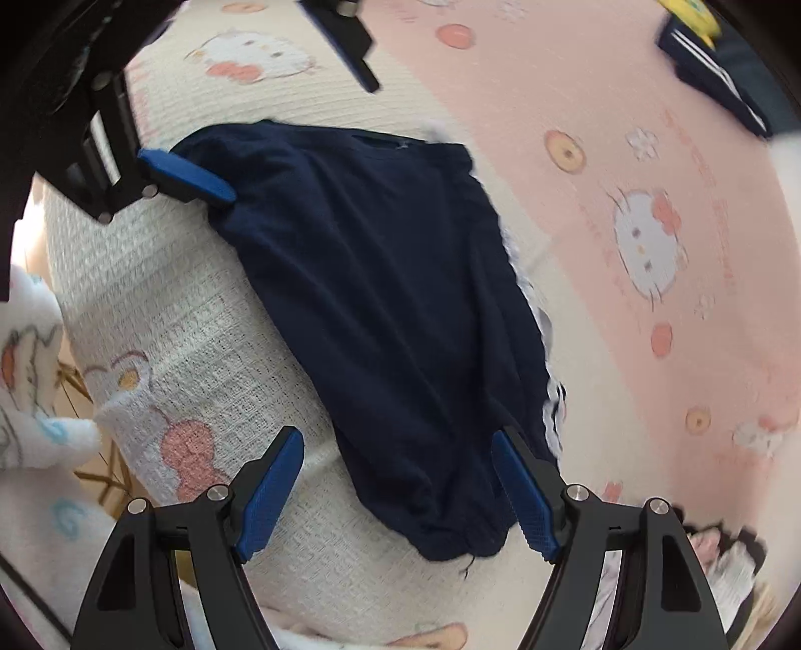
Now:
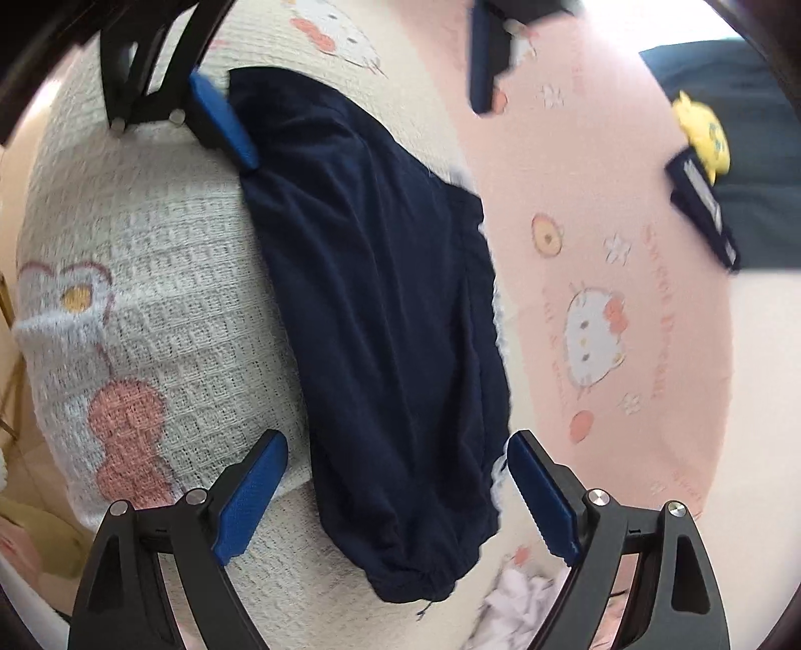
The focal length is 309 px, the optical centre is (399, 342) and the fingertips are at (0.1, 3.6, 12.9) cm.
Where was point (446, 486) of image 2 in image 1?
[482, 442]
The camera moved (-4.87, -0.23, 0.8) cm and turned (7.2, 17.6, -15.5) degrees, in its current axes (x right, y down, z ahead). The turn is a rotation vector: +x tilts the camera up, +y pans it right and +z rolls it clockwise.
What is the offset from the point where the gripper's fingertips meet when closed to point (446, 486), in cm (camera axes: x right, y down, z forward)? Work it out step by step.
In image 1: (482, 442)
Lens distortion: small
Corrected for the turn = (482, 442) rotated by (-7.2, -17.6, 15.5) degrees = (352, 491)
Shift in x = 352 - 446 = -94 px
Pixels from centre = 352 - 399 = -47 px
Depth = (focal length * move right - pixels from centre * move ahead) / shift = (309 * (-4.87) - (-47) * 0.8) / (-94) = (-1504.83 - (-37.6)) / (-94) = -1467.23 / (-94) = 15.6 cm
Right of the camera ≈ 2.6 cm
Down from the camera ≈ 8.0 cm
From the fingertips = (right, down, depth) - fingertips = (2.6, 8.0, 15.6) - (0.1, 3.6, 12.9) = (2.5, 4.4, 2.7) cm
Between the fingers? no
